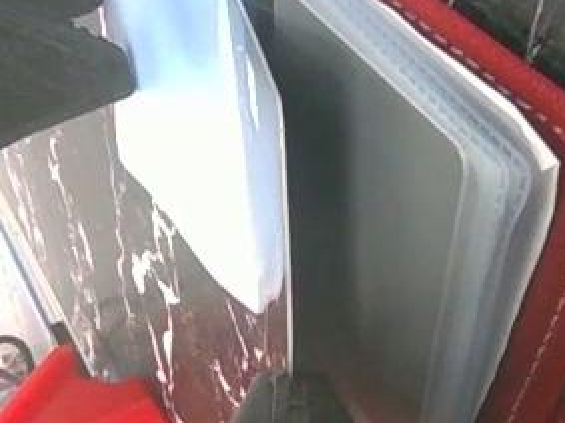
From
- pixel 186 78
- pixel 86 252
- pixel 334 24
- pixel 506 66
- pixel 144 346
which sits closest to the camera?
pixel 506 66

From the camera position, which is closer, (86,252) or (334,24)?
(334,24)

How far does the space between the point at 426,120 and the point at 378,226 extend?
23 mm

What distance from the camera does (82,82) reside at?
0.20 metres

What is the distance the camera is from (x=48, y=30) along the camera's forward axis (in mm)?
196

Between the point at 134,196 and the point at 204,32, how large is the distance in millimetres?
133

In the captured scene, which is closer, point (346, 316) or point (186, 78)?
point (346, 316)

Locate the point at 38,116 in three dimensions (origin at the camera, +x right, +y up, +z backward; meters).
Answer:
(-0.057, 0.022, -0.205)

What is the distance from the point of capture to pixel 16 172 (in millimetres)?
539

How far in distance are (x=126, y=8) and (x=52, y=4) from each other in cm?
4.5

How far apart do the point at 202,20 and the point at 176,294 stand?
5.23 inches

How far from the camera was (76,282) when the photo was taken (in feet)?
1.52

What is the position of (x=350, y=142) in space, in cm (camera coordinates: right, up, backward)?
(1.0, 1.0, -12.6)

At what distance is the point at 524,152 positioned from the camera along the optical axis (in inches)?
3.78

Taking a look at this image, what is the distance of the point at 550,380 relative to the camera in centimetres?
10.6

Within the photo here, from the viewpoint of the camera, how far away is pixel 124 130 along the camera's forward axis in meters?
0.23

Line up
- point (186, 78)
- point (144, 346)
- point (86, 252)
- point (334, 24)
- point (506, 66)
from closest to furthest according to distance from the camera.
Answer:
point (506, 66) < point (334, 24) < point (186, 78) < point (144, 346) < point (86, 252)

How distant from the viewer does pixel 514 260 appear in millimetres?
101

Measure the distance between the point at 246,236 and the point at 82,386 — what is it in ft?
0.74

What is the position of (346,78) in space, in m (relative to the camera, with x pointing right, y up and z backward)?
(0.009, 0.018, -0.123)

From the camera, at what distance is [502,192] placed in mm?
98

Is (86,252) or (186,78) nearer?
(186,78)
